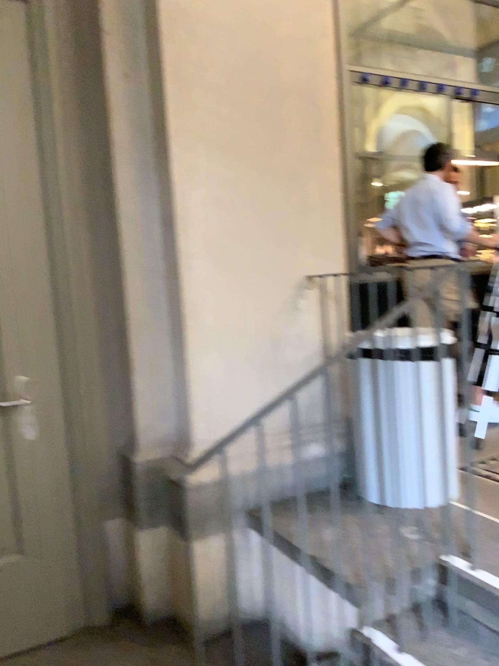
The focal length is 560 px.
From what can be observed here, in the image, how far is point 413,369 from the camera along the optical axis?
229cm

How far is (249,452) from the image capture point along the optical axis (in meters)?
2.50

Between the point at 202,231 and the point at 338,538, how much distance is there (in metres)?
1.35

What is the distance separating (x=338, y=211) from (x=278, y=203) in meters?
0.36

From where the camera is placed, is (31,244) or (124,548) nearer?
(31,244)

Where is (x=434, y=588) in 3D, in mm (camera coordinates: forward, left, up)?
(1946, -641, -896)

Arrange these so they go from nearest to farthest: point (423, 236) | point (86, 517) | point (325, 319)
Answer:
point (86, 517), point (325, 319), point (423, 236)

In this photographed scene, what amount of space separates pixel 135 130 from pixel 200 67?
1.24ft

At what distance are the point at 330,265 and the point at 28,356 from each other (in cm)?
146

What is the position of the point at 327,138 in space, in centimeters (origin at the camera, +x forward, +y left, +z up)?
(266, -37, 92)

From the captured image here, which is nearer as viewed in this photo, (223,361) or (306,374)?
(223,361)

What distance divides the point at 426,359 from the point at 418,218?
170 centimetres

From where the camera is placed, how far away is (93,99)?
2461mm

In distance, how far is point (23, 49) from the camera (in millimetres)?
2227

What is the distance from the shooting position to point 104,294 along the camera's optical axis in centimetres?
255

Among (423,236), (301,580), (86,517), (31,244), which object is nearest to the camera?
(301,580)

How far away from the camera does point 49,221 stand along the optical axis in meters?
2.31

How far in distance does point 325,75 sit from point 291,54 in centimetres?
20

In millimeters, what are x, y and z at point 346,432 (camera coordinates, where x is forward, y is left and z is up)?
(2623, -448, -474)

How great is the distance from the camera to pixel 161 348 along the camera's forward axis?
245 centimetres

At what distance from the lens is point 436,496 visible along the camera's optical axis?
2.35 m

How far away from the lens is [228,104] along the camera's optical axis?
2416 millimetres
